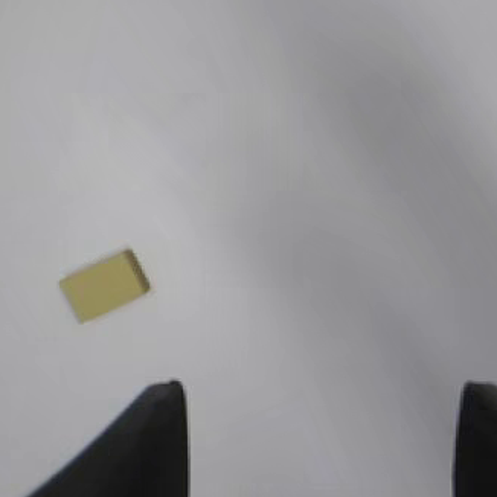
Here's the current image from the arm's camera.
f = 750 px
Prompt: Sorting detections by x ascending, would the yellow eraser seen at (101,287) come after or before an object sitting exactly at the image centre?
Response: before

Prompt: A hand reaching in from which edge of the photo is more likely to knock the yellow eraser, right or left?
Response: left

